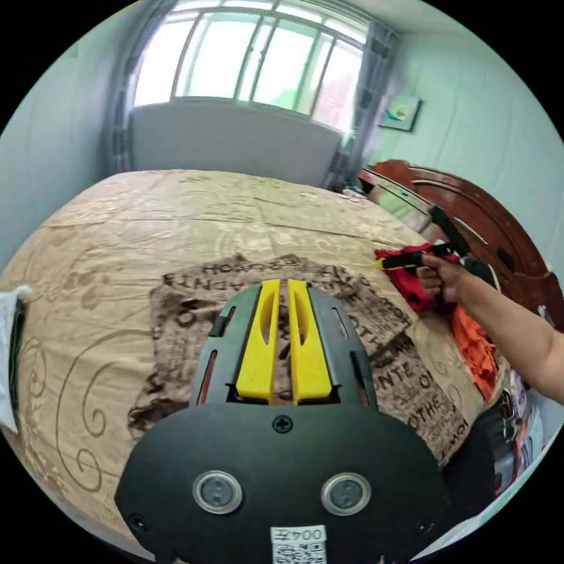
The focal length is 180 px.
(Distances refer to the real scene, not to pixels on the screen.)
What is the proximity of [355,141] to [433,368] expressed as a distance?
8.700ft

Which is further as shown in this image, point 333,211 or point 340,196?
point 340,196

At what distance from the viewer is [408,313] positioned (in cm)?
49.4

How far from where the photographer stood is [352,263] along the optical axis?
622 millimetres

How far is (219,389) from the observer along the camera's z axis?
0.195 feet

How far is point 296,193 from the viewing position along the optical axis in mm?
1172

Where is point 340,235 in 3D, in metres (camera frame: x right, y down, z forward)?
(0.268, -0.214, 0.777)

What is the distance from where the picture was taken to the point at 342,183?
2111mm

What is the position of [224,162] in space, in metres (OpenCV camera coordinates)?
(-0.691, -1.429, 1.784)

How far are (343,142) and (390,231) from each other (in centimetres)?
169.2

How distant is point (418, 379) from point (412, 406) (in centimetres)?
7.9

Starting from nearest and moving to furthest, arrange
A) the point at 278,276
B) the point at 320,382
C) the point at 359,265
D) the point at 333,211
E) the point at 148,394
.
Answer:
1. the point at 320,382
2. the point at 148,394
3. the point at 278,276
4. the point at 359,265
5. the point at 333,211

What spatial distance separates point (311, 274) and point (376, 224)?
0.987 meters

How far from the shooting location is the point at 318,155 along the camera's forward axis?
1.979 m

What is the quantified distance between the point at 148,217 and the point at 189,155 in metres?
1.760

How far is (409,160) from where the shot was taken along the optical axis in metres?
1.321

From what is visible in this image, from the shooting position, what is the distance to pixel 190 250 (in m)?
0.456

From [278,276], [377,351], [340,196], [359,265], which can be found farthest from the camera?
[340,196]

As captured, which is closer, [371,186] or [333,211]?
[333,211]

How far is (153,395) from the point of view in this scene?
184mm

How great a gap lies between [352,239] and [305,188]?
0.808 m

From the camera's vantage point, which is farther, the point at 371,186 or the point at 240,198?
the point at 371,186

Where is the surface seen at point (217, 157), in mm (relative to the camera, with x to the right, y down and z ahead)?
(-760, -1470, 1732)
